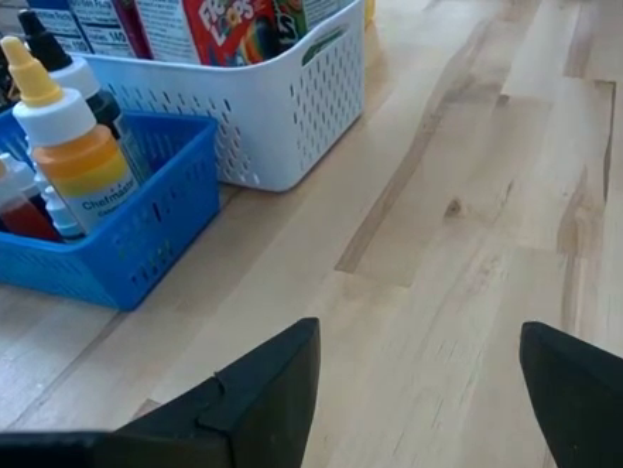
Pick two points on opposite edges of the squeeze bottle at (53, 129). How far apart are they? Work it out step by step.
Actual span ≈ 3.1 cm
Opposite edges: (31, 146), (87, 105)
Apparent span = sqrt((87 - 31)^2 + (146 - 105)^2) = 69 px
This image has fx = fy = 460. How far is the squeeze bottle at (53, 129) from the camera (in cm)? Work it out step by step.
Depth = focal length * actual span / apparent span = 460 * 3.1 / 69 = 20.7 cm
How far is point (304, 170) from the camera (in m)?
0.30
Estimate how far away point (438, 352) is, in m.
0.20
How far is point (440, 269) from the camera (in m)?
0.24
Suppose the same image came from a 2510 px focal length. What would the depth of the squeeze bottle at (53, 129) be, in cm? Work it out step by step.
Depth = focal length * actual span / apparent span = 2510 * 3.1 / 69 = 112.8 cm
